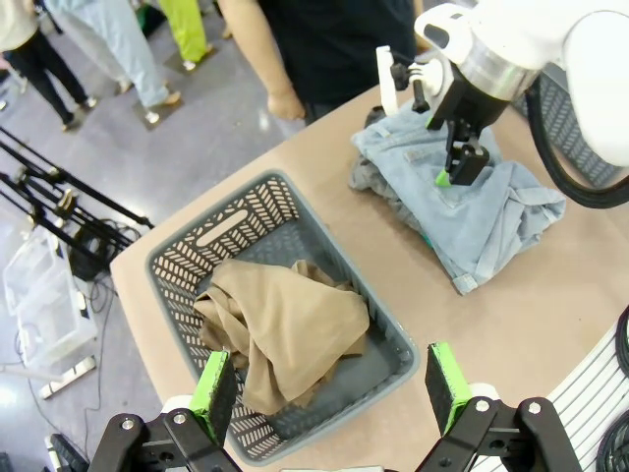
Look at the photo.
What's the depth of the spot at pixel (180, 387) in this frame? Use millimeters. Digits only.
489
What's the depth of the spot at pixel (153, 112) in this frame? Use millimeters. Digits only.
1932
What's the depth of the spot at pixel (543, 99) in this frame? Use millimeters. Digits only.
470
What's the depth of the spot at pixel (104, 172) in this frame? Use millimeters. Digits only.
1911
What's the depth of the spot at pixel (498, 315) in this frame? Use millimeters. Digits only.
444
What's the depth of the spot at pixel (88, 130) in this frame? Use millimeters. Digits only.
2123
